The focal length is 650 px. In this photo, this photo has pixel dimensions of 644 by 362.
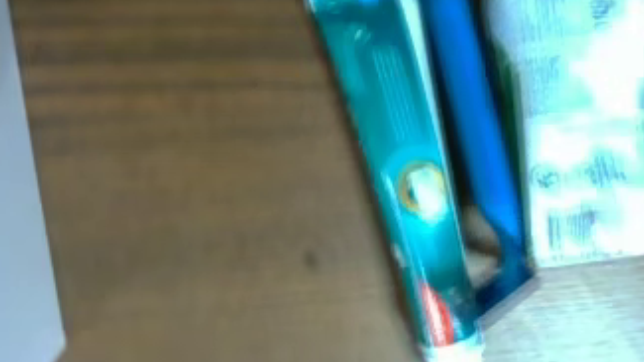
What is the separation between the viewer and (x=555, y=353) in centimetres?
23.4

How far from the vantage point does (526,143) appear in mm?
189

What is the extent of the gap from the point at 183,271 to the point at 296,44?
0.084 meters

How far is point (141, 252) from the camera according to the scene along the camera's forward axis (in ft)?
0.710

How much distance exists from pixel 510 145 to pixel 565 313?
7.6 centimetres

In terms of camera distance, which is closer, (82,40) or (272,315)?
(82,40)

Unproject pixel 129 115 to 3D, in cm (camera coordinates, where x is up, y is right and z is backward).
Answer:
(2.1, -6.1, -20.7)

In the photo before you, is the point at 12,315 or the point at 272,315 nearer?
the point at 12,315

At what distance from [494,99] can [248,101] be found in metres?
0.078

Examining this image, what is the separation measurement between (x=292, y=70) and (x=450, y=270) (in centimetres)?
8.2

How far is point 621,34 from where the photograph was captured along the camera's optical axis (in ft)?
0.591

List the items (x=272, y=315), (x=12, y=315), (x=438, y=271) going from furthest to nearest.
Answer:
(x=272, y=315)
(x=438, y=271)
(x=12, y=315)

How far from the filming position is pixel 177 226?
0.215 metres

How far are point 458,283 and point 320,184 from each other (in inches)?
2.19

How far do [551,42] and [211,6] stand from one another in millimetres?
103

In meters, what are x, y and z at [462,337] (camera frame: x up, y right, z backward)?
(-0.051, 0.046, -0.207)

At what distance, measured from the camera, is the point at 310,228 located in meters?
0.218

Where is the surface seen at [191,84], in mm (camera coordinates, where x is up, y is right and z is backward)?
(31, -41, -206)

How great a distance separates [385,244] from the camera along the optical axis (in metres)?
0.221

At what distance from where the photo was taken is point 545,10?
0.180 m

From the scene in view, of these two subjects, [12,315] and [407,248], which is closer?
[12,315]

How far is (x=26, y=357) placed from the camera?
19.0 centimetres

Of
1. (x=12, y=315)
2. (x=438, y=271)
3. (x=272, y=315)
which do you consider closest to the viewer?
(x=12, y=315)
